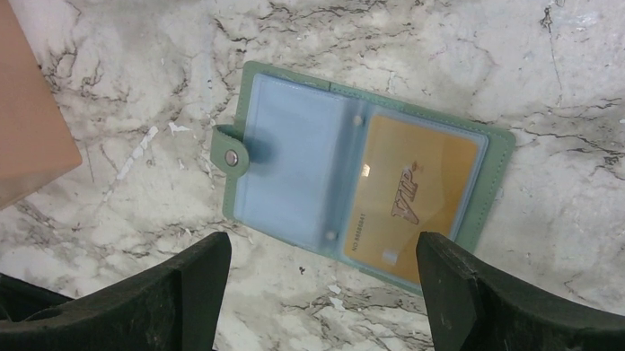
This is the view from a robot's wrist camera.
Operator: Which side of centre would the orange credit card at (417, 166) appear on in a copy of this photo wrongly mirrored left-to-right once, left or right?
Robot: left
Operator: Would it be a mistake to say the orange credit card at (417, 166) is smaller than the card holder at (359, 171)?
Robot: no
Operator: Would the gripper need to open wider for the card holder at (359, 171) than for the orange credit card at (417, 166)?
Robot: yes
